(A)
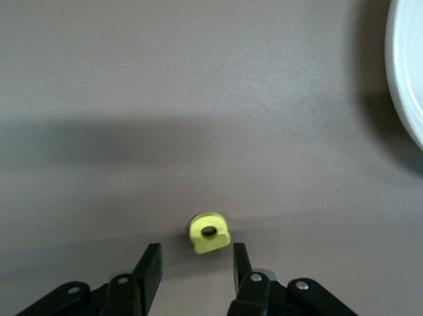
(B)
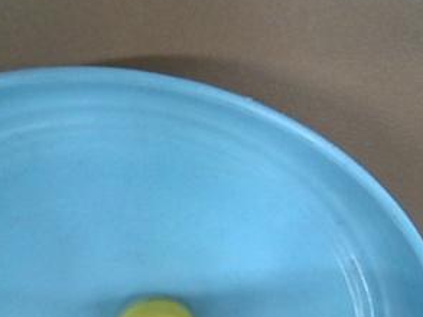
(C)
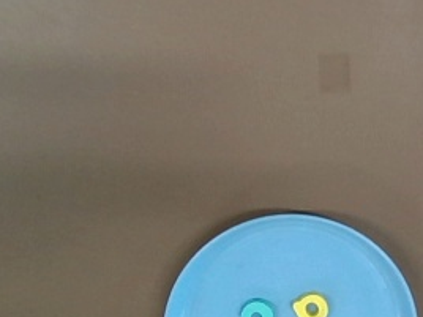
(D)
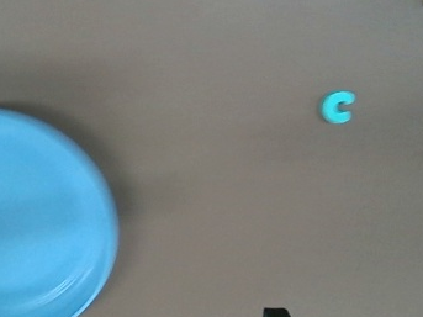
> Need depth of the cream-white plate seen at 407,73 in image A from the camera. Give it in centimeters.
16.4 centimetres.
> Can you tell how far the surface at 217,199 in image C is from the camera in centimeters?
50.5 centimetres.
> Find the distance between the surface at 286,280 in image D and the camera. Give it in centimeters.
44.1 centimetres.
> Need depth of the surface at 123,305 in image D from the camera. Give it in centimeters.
42.4 centimetres.
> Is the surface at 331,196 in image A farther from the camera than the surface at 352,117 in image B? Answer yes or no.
Yes.
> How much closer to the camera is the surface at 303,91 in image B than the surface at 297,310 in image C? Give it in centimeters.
35.4 centimetres.
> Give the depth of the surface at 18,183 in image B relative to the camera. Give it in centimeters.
14.3 centimetres.
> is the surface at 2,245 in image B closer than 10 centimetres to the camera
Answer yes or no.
No.
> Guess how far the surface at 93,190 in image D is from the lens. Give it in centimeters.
37.0 centimetres.
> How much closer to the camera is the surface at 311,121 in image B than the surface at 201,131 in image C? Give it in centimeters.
34.2 centimetres.
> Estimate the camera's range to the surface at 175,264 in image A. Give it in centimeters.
18.4 centimetres.
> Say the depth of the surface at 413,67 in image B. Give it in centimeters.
14.9 centimetres.
